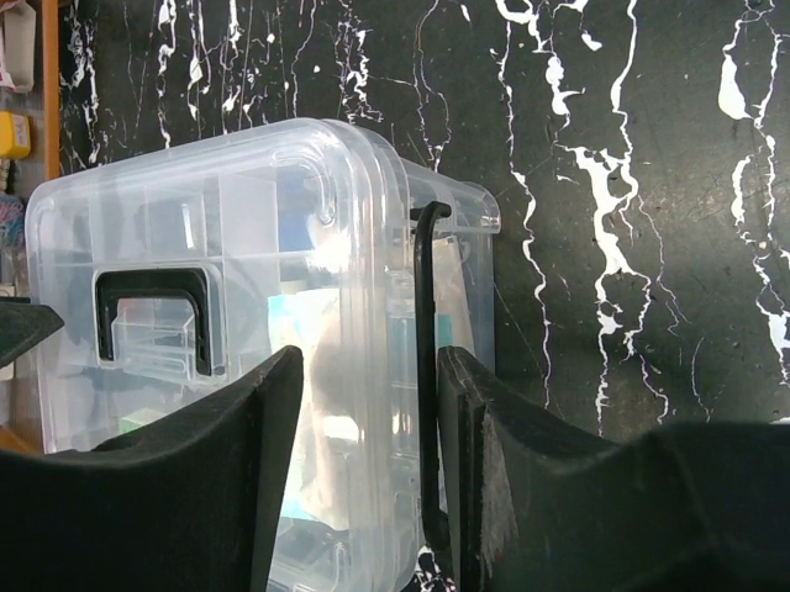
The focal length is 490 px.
Along the gripper's pointing direction, how far is the fingertip plane from the handle at (179,284)?
A) 18.4 centimetres
B) 4.0 centimetres
C) 1.9 centimetres
D) 8.6 centimetres
Answer:
B
Left/right offset of the handle at (179,284) with respect to the end effector?
A) 7.3 centimetres to the left
B) 7.3 centimetres to the right
Answer:
A
